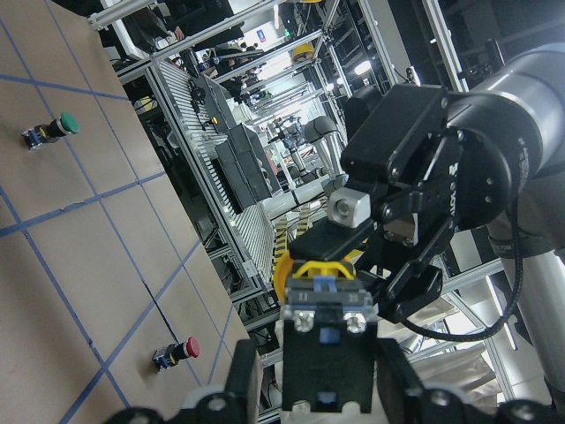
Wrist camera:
Measured from the camera, the closer of pixel <256, 154> and pixel <67, 206> is pixel <67, 206>.
Measured from the camera, pixel <69, 85> is 896 mm away.
From the lens, pixel <365, 310> is about 140 mm away.
Between pixel <434, 116> and pixel <371, 402>, the nearer to the camera turns out to be pixel <371, 402>.
The camera depth at pixel <470, 160> is 239 mm.
Taking depth into account, pixel <69, 85> and pixel <67, 206> are 350 mm apart.
